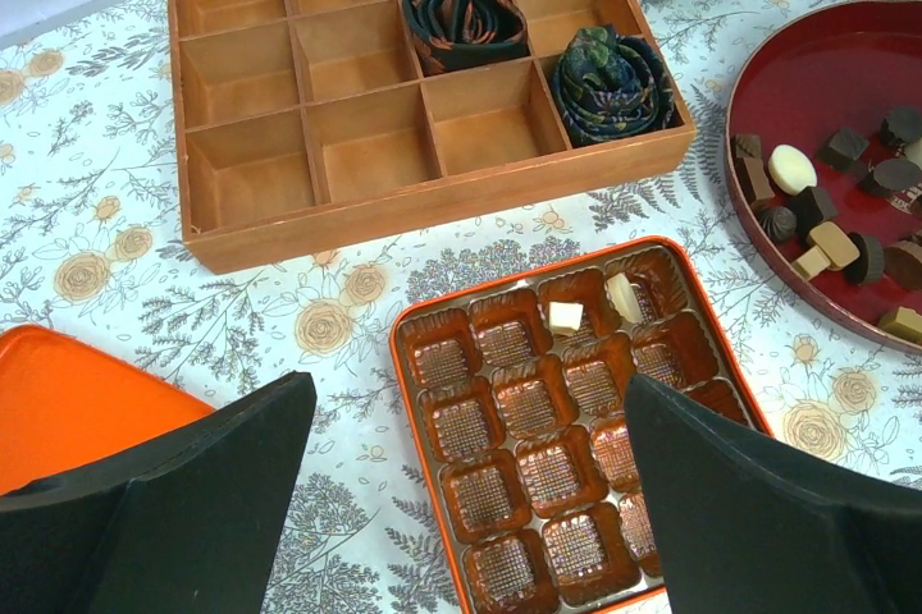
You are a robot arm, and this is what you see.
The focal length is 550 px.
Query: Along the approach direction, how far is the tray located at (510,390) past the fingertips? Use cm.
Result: 10.5 centimetres along the approach axis.
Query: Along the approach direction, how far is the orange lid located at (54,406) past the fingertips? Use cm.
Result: 9.9 centimetres along the approach axis.
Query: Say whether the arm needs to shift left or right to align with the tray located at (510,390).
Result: It's right for the tray located at (510,390).
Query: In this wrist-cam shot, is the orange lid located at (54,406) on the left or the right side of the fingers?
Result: It's left for the orange lid located at (54,406).
